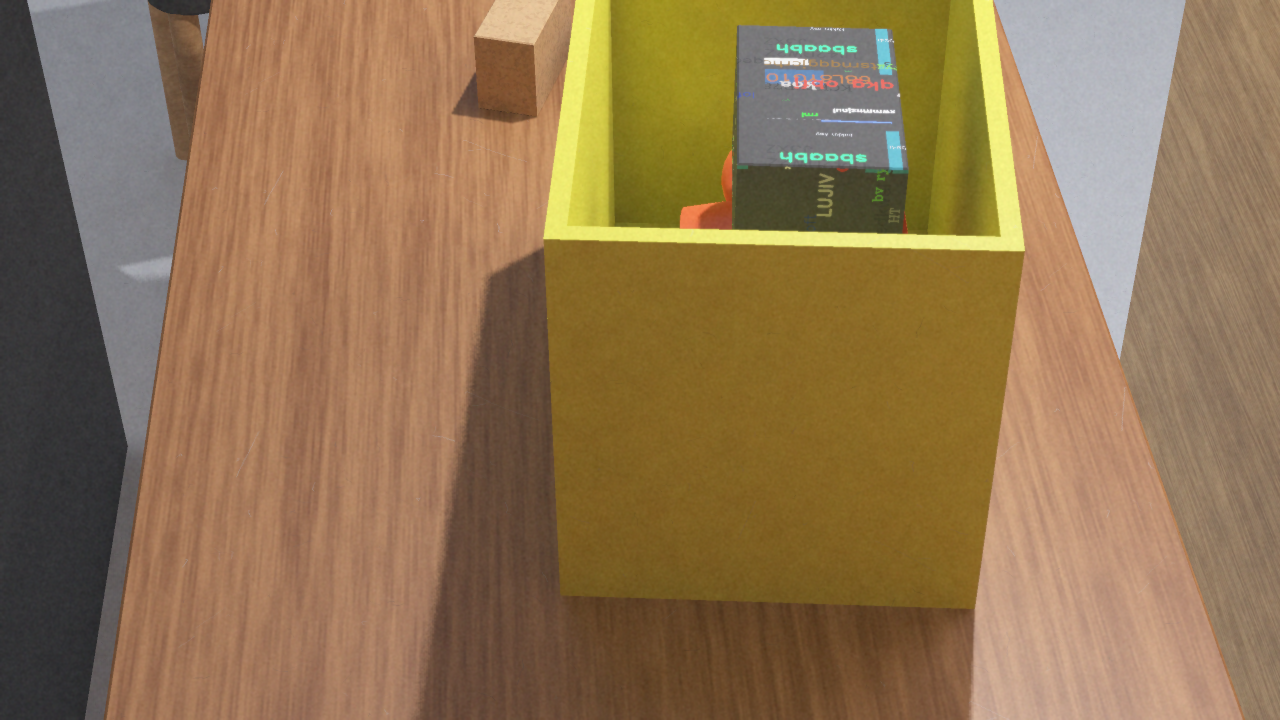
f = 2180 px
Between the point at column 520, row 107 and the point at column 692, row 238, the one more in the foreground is the point at column 692, row 238.
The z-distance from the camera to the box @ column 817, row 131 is 38.6 inches.
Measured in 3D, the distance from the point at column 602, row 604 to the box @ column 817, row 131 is 9.9 inches.
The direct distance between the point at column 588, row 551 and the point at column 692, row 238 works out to 7.7 inches.
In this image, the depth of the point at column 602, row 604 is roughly 41.5 inches.
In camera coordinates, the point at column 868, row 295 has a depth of 36.4 inches.
